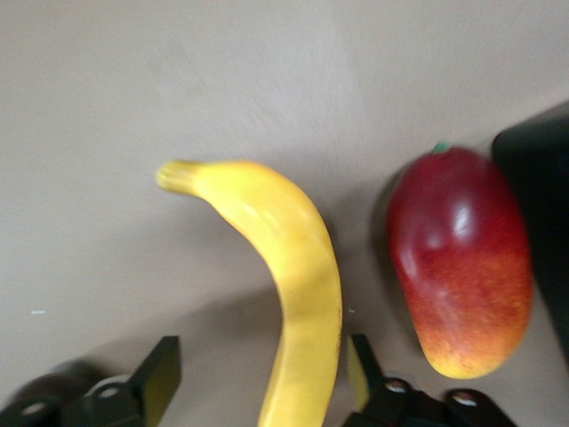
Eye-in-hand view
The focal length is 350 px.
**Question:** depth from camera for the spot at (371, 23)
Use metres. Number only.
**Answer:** 0.185

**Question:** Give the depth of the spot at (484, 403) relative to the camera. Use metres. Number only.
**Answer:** 0.098

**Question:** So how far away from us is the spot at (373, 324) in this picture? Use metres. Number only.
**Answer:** 0.213

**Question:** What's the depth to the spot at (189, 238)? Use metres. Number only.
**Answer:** 0.202

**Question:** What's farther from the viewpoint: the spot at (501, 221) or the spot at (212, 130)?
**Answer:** spot at (212, 130)

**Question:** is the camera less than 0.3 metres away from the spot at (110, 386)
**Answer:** yep

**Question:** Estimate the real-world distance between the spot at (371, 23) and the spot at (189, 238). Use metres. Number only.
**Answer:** 0.157

